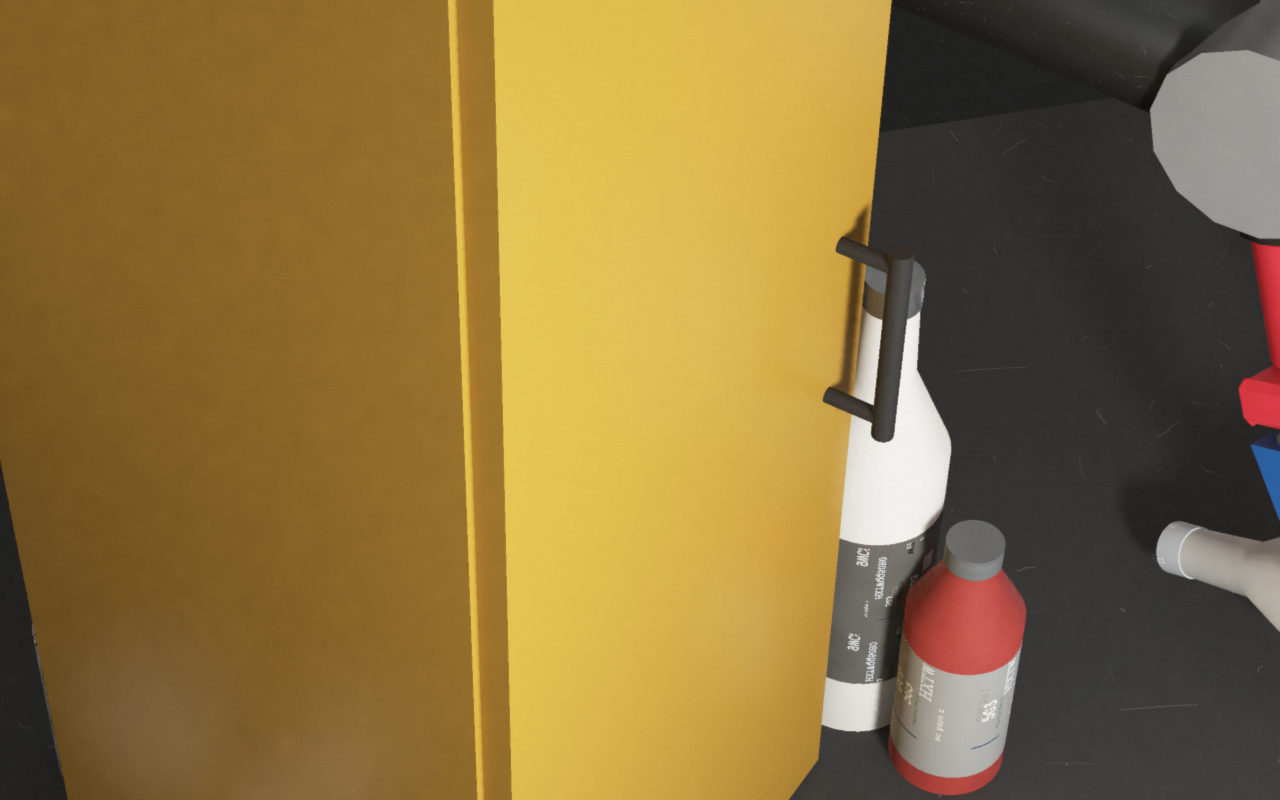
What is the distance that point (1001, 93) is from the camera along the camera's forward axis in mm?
3204

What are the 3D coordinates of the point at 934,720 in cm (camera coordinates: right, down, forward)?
(15.4, 16.8, 149.3)

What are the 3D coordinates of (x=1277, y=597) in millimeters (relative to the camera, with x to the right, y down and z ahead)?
(338, 105, 1516)

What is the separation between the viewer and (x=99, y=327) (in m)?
1.114

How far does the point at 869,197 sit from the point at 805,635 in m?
0.271

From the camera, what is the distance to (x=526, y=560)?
1.083 metres

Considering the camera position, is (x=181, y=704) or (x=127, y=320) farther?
(x=181, y=704)

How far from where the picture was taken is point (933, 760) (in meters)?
1.515

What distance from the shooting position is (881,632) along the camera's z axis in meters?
1.507

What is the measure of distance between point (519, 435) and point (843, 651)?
0.523 metres

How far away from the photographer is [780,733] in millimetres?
1464

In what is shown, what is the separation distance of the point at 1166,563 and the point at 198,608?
0.633 metres

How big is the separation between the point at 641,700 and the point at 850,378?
0.191 m

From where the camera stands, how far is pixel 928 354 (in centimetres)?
177.9

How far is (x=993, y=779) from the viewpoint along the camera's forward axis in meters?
1.541

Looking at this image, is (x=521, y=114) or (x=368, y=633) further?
(x=368, y=633)

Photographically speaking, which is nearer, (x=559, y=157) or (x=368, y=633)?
(x=559, y=157)
